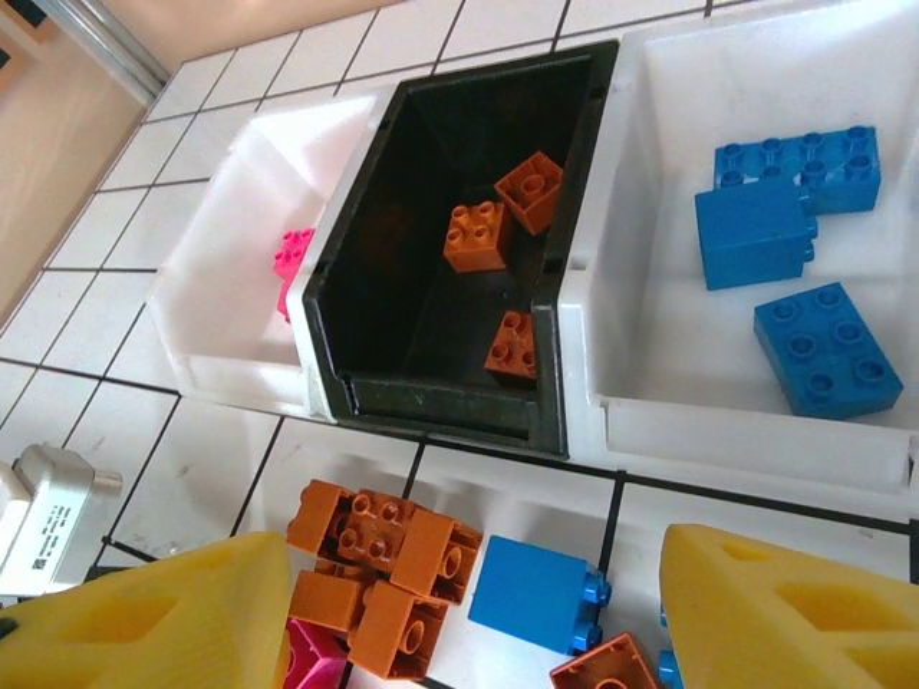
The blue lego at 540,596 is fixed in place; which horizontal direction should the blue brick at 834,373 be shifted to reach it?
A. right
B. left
B.
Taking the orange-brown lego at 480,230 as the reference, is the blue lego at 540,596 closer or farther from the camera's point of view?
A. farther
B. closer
B.
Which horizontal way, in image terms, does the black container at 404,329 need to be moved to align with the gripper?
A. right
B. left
A.
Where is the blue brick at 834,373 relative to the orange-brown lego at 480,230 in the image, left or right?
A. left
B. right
B.
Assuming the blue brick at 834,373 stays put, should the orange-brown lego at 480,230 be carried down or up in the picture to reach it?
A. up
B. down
B.
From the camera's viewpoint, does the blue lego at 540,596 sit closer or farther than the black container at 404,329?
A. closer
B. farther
A.
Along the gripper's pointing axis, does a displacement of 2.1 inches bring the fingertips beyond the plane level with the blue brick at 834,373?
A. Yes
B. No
B.
